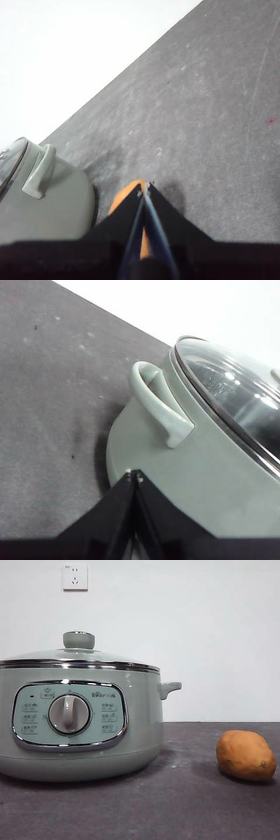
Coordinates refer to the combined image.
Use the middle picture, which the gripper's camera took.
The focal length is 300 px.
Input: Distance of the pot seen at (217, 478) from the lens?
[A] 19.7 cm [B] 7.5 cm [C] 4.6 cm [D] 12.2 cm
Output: [A] 19.7 cm
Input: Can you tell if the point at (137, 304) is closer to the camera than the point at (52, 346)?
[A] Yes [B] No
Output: [B] No
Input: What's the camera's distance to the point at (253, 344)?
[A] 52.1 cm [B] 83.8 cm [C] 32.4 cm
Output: [B] 83.8 cm
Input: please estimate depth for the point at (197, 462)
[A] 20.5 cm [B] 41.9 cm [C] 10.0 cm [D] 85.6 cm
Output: [A] 20.5 cm
